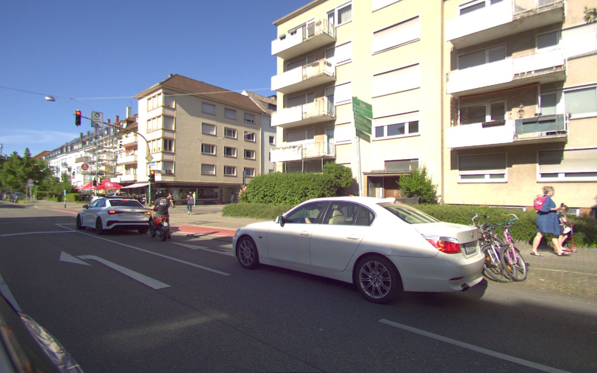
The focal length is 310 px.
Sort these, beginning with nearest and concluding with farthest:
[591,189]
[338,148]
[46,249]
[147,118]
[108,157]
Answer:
[46,249] → [591,189] → [338,148] → [147,118] → [108,157]

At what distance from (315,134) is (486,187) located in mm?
11728

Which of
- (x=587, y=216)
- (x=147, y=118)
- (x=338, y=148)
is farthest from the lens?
(x=147, y=118)

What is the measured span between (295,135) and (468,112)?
1217 centimetres

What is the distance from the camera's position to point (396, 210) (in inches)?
172

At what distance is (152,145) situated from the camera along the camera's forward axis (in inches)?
1588

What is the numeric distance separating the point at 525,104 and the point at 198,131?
119 ft

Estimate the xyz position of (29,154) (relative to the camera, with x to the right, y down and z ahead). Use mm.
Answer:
(-37676, -4310, 44199)

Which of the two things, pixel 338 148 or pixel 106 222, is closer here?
pixel 106 222

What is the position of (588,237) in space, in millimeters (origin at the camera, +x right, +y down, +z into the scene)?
(7846, 1341, 8253)

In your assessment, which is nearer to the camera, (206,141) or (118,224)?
(118,224)

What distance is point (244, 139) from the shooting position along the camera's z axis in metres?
48.3

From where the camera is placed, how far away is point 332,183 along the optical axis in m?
18.1

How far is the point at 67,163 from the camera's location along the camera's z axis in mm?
71095

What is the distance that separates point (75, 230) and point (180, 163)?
28.4 meters

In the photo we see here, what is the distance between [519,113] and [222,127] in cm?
3697

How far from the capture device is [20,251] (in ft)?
24.8

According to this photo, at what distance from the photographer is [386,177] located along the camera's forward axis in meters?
19.6

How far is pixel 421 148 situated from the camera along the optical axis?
18018 millimetres

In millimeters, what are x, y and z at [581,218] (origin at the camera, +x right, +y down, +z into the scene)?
(8312, 920, 8962)

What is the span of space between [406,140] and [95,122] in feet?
61.4

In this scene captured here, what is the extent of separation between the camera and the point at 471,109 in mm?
19679

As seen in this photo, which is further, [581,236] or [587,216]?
[587,216]
